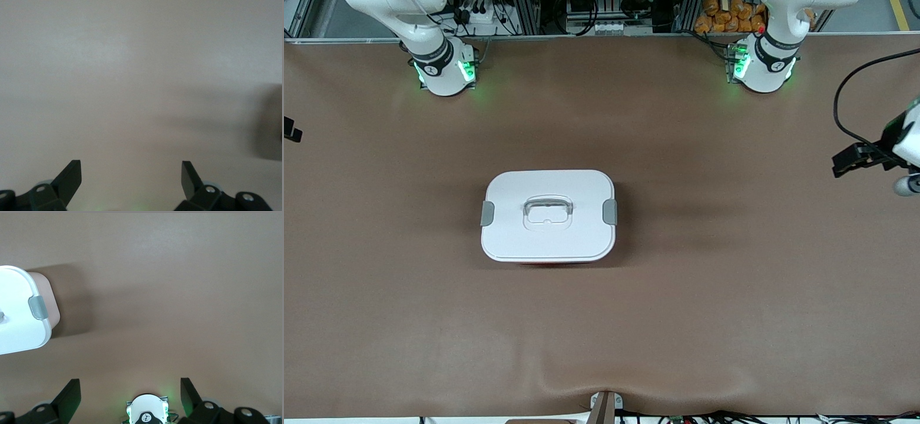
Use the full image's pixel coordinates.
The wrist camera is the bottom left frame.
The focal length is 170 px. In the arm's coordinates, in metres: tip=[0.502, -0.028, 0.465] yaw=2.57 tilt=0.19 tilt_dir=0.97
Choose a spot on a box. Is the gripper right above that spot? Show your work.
Box: pixel (22, 316)
Where the gripper would land: (138, 296)
Offset right in the picture ~ -0.315 m
Offset up in the picture ~ -0.023 m
Picture right, in the arm's axes = (cos(yaw), sin(yaw)) = (cos(2.57), sin(2.57)) = (-0.841, 0.541)
Picture up, in the arm's axes = (-sin(yaw), cos(yaw)) = (-0.541, -0.841)
Move = offset right * picture right + offset up * picture up = -0.315 * (-0.841, 0.541) + (-0.023) * (-0.541, -0.841) = (0.277, -0.151) m
Target = tip + move = (0.502, -0.028) + (0.277, -0.151) = (0.779, -0.179) m
Length of the move = sqrt(0.277**2 + (-0.151)**2) = 0.315 m
Lined up (within 0.02 m)? 0.315 >= 0.02, so no
